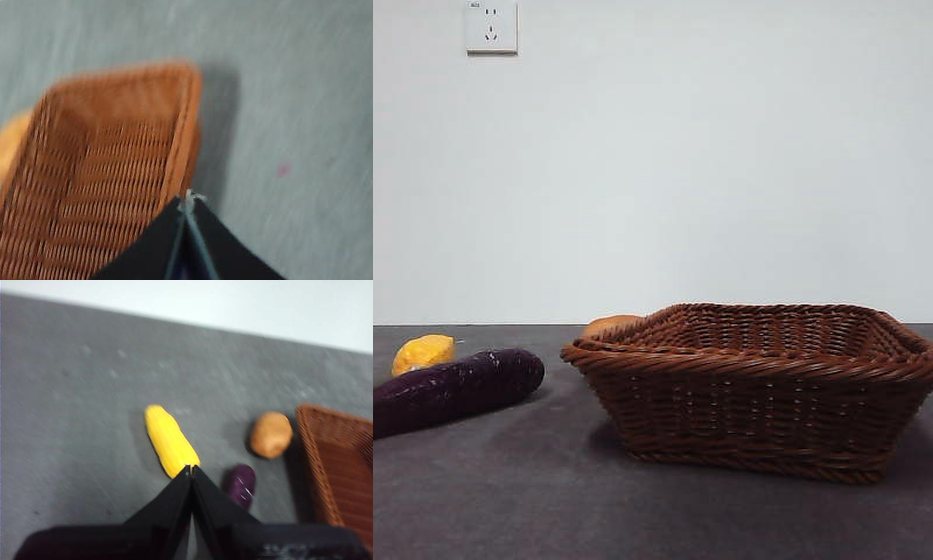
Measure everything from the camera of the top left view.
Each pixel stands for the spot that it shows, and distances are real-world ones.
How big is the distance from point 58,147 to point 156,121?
0.329ft

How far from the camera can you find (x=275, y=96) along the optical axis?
0.377 meters

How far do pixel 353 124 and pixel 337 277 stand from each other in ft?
0.389

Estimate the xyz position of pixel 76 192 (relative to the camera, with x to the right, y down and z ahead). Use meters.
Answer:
(-0.107, 0.051, 0.411)

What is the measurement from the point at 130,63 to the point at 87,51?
3.45 inches

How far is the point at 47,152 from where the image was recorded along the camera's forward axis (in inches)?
15.93

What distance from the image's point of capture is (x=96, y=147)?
0.426m

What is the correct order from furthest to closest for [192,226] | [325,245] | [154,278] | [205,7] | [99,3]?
[99,3] > [205,7] > [325,245] > [192,226] > [154,278]

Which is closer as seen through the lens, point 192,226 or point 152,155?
point 192,226

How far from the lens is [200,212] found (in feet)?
0.379

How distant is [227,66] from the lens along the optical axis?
1.372ft

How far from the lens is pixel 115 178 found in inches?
15.56

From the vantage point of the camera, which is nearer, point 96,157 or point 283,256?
point 283,256

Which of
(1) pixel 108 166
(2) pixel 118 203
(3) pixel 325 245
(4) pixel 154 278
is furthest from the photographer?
(1) pixel 108 166

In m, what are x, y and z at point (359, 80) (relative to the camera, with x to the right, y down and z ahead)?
(0.145, -0.050, 0.349)

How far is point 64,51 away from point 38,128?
0.192 metres

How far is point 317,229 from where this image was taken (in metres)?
0.309

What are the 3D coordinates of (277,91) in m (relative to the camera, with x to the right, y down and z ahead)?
(0.083, -0.044, 0.379)

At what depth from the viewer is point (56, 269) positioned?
14.81 inches

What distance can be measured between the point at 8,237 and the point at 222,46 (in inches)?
10.69

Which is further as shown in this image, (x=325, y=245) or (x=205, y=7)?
(x=205, y=7)

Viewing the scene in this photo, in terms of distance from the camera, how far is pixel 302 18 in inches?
15.94

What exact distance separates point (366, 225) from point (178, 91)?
7.23 inches
